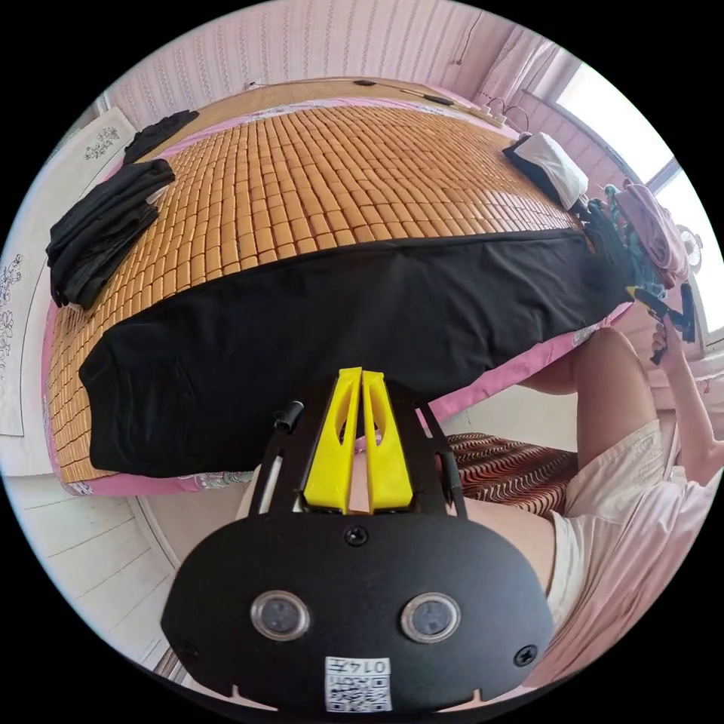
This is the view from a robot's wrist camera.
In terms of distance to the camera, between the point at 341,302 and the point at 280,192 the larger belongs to the point at 280,192.
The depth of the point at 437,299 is 22.5 cm.
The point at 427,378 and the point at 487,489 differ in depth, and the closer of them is the point at 427,378.
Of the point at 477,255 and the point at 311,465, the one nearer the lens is the point at 311,465.
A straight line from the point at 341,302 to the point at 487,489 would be 37.5 cm long.
